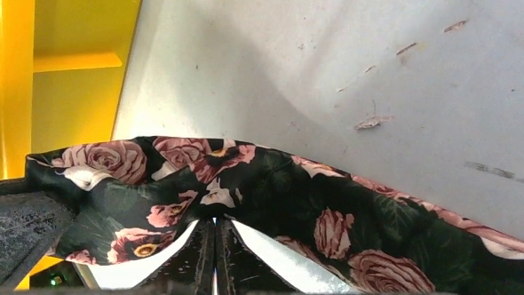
Q: With pixel x increasing to the right, is the image centre's x minus the black rose-printed fabric necktie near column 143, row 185's x-coordinate positive or negative?
a) positive b) negative
A: a
Q: Would a gripper entering from the left border of the photo reach the black rose-printed fabric necktie sooner than one entering from the right border?
a) no b) yes
A: b
Q: Which way, right or left, should you tell someone standing behind the camera and facing the same way to turn so the yellow tray near column 62, row 6 is straight ahead?
a) left b) right
A: a
